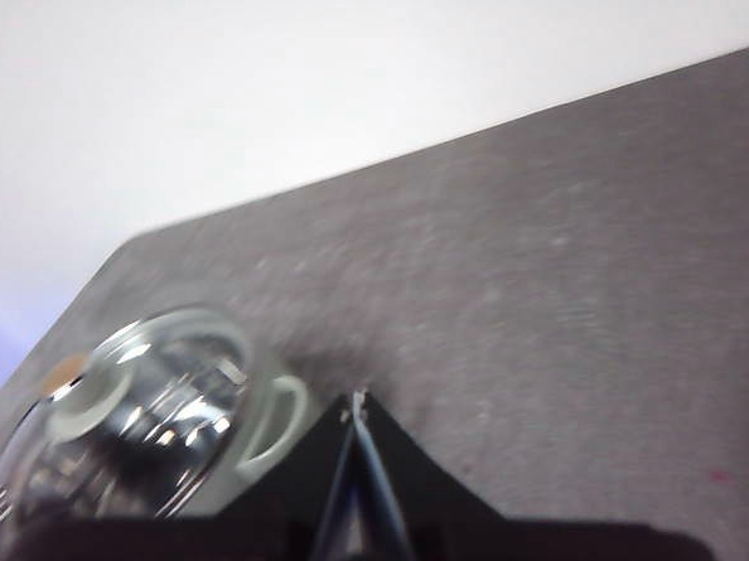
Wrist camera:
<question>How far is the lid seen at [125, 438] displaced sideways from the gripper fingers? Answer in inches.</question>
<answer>8 inches to the left.</answer>
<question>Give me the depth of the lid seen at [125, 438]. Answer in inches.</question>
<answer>20 inches.</answer>
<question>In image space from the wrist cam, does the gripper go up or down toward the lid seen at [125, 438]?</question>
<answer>Down.</answer>
